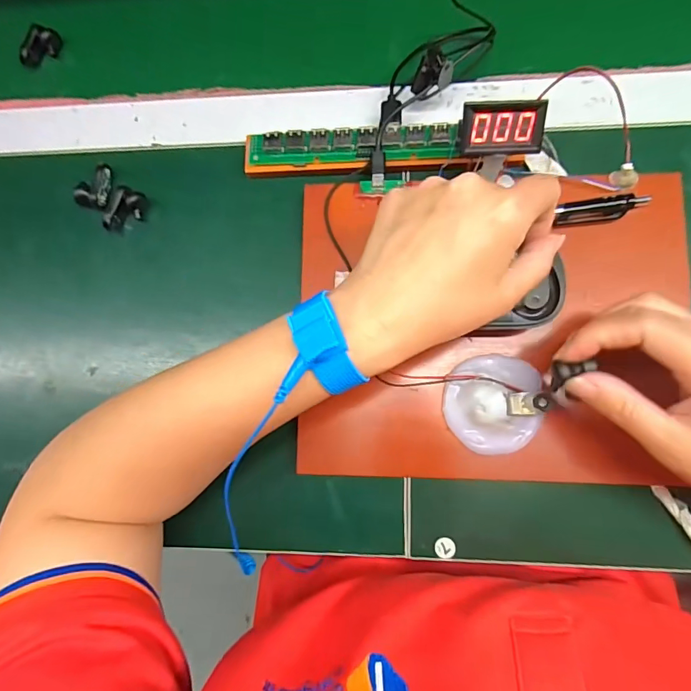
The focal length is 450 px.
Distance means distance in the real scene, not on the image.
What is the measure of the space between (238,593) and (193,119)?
1.440ft

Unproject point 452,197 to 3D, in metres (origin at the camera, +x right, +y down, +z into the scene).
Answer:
(0.050, -0.070, 0.211)

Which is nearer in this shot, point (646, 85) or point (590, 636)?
point (590, 636)

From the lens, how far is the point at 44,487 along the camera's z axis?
23.6 cm

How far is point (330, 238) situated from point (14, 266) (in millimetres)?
249

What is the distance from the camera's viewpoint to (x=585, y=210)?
288mm

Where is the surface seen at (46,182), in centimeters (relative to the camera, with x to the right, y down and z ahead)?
(-22.8, -12.5, 34.2)

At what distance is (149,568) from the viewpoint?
0.26 m

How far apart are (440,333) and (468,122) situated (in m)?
0.13

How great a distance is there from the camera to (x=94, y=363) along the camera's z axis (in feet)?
1.10

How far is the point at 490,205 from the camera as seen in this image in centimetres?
20.5

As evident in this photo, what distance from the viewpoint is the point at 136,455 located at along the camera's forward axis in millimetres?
240

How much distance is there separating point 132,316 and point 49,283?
0.07 metres

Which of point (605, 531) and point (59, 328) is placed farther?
point (59, 328)

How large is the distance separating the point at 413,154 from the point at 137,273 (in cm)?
22.2

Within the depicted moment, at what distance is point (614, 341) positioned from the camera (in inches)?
8.63

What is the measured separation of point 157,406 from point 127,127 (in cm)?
23.7

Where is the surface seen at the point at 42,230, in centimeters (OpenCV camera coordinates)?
(-23.6, -8.9, 34.8)

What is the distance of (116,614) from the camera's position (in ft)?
0.62

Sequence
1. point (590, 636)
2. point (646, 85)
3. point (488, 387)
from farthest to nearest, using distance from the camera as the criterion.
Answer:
1. point (646, 85)
2. point (488, 387)
3. point (590, 636)

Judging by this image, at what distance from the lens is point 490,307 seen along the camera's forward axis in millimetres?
227

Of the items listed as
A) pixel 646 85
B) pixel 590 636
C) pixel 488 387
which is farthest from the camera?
pixel 646 85

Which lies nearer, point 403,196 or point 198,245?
point 403,196
